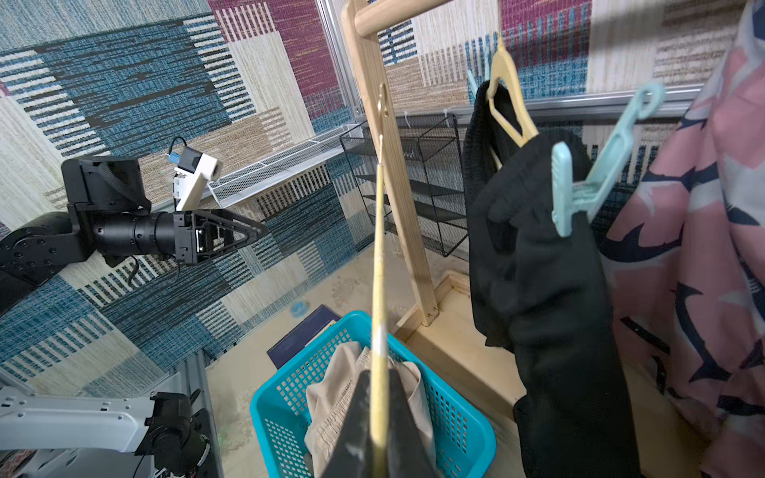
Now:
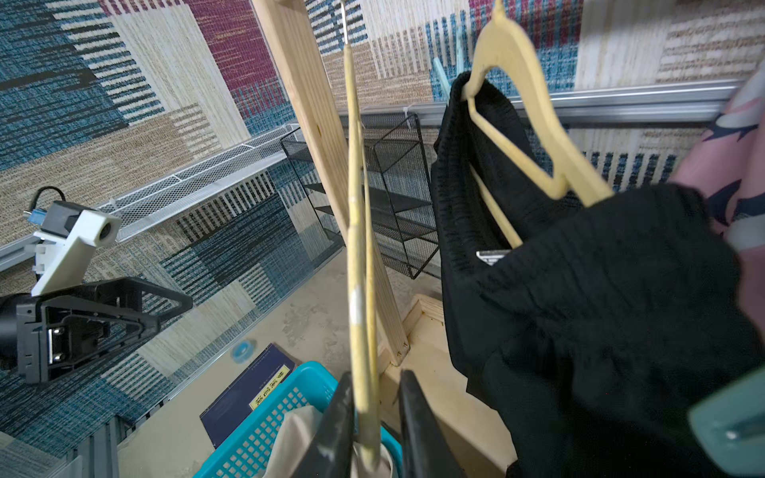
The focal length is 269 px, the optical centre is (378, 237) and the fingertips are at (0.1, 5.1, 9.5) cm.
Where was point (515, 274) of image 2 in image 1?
[498, 187]
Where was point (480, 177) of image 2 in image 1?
[497, 156]
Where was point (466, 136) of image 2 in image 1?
[489, 127]
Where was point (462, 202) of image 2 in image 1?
[481, 170]
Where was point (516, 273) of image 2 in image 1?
[498, 187]
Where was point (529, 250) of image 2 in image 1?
[503, 172]
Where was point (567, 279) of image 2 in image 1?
[520, 184]
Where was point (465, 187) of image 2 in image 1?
[485, 161]
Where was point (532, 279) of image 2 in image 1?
[505, 188]
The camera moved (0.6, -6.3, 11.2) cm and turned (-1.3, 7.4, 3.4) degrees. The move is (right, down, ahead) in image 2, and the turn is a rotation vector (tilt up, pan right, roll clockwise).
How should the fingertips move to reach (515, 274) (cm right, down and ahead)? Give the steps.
In image 1: (498, 187)
Lens distortion: small, but non-square pixels can throw off triangulation
Depth ≈ 11.0 cm
Right of the camera = (x − centre x) × depth ÷ focal length = (515 − 378) × 11.0 ÷ 269 = 5.6 cm
Down from the camera = (y − centre y) × depth ÷ focal length = (274 − 237) × 11.0 ÷ 269 = 1.5 cm
From the fingertips = (right, down, depth) − fingertips = (5.6, 1.5, 11.0) − (0.1, 5.1, 9.5) = (5.5, -3.6, 1.5) cm
If I closed now, would that point be between the fingertips? no
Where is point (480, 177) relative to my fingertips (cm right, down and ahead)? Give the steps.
In image 1: (497, 156)
Lens distortion: small, but non-square pixels can throw off triangulation
Depth ≈ 26.2 cm
Right of the camera ≈ 9.9 cm
Down from the camera ≈ -5.4 cm
From the fingertips = (right, down, depth) − fingertips = (9.9, -5.4, 26.2) − (0.1, 5.1, 9.5) = (9.8, -10.5, 16.7) cm
If I closed now, would that point be between the fingertips? no
